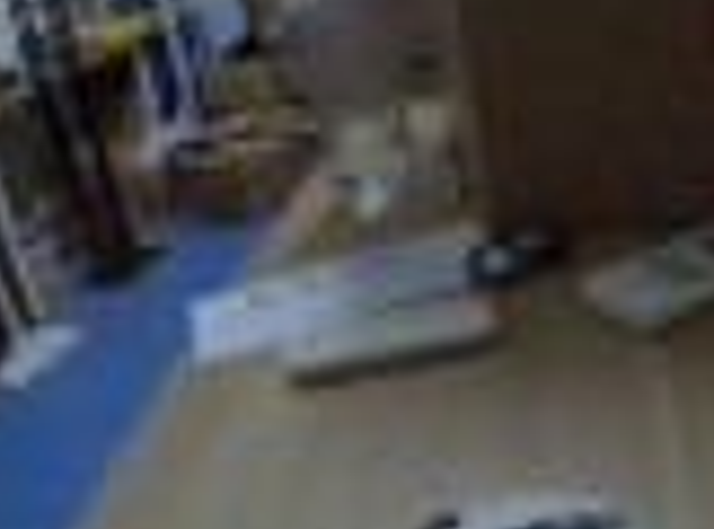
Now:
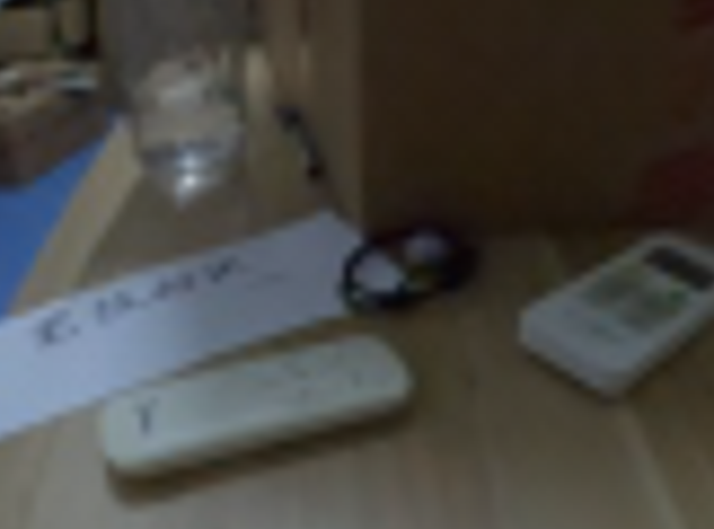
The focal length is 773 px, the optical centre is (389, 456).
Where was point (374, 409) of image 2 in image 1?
[466, 339]
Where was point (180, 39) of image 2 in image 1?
[355, 95]
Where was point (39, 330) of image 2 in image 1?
[251, 297]
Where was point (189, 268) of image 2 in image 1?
[362, 259]
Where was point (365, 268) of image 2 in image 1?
[486, 257]
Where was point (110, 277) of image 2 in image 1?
[305, 265]
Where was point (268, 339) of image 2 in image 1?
[409, 301]
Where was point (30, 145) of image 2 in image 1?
[263, 186]
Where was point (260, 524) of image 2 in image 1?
[379, 403]
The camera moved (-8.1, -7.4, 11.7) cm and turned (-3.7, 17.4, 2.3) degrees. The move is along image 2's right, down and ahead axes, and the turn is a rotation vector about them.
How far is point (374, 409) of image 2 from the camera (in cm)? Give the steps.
Match in image 1: (466, 339)
Lens distortion: small
Corrected for the turn = (466, 339) rotated by (3.7, -17.4, -2.3) degrees = (222, 286)
Parallax in x = 222 - 374 = -152 px
Pixels from centre = 222 - 389 = -167 px
Depth = (focal length * move right - pixels from centre * move ahead) / parallax = (773 * (-8.1) - (-167) * 11.7) / (-152) = (-6261.3 - (-1953.9)) / (-152) = -4307.4 / (-152) = 28.3 cm
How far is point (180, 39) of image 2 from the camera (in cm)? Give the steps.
Match in image 1: (355, 95)
Lens distortion: too large to triangulate
Depth ~ 37.7 cm
